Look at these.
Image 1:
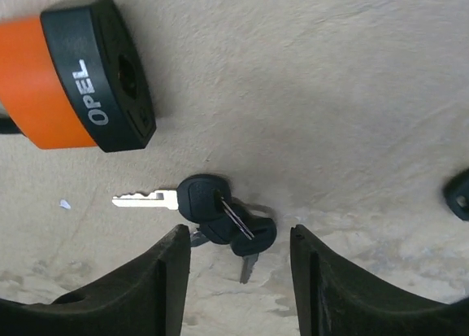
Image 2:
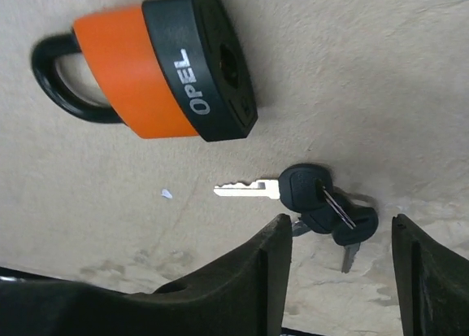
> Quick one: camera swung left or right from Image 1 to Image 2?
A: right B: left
B
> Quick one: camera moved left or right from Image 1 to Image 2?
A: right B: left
B
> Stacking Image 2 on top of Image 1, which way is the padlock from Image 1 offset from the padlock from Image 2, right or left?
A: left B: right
A
